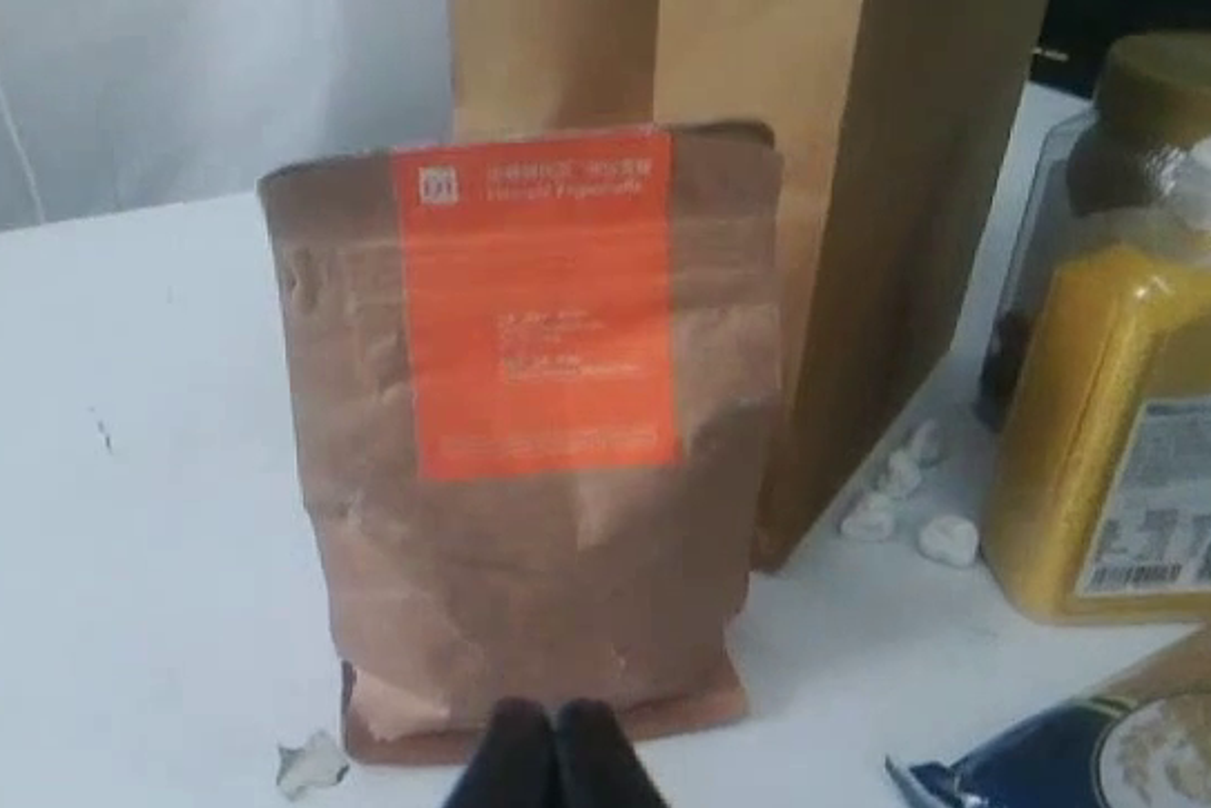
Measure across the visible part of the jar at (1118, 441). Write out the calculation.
Actual size ≈ 13.4 cm
Endpoints: (1118, 210), (1118, 619)
Size in pixels = 619 - 210 = 409 px
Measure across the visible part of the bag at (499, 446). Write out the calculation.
Actual size ≈ 12.3 cm
Endpoints: (303, 471), (772, 412)
Size in pixels = sqrt((772 - 303)^2 + (471 - 412)^2) = 473 px
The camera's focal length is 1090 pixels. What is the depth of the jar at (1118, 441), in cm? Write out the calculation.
Depth = focal length * actual size / size in pixels = 1090 * 13.4 / 409 = 35.7 cm
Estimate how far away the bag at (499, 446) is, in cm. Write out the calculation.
Depth = focal length * actual size / size in pixels = 1090 * 12.3 / 473 = 28.3 cm
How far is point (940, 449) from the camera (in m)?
0.46
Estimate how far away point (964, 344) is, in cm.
54.5
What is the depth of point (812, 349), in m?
0.36
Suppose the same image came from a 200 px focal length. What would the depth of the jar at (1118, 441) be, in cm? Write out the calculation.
Depth = focal length * actual size / size in pixels = 200 * 13.4 / 409 = 6.6 cm
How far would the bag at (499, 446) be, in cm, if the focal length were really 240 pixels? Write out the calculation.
Depth = focal length * actual size / size in pixels = 240 * 12.3 / 473 = 6.2 cm
